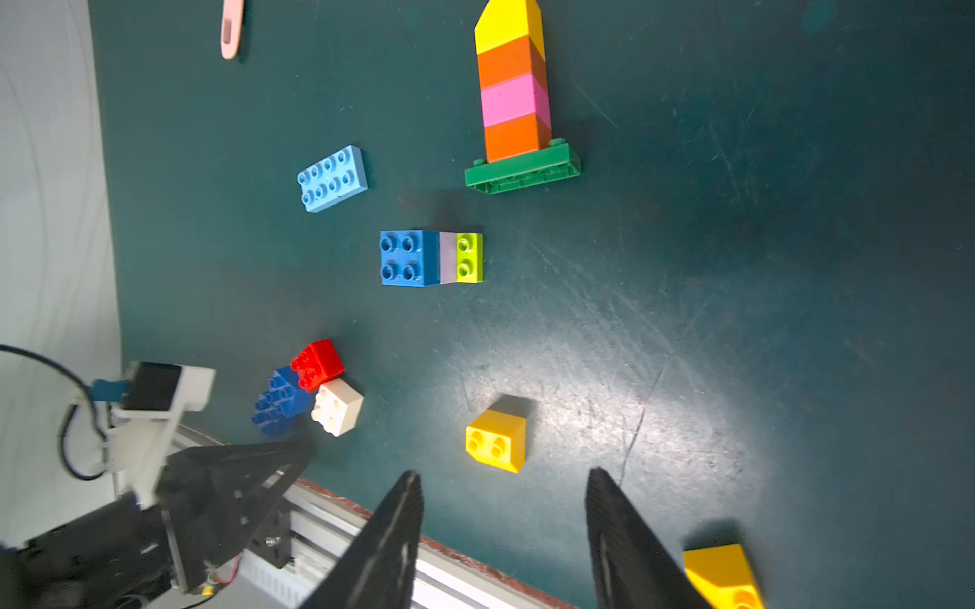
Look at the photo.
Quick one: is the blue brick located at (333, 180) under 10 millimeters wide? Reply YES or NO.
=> NO
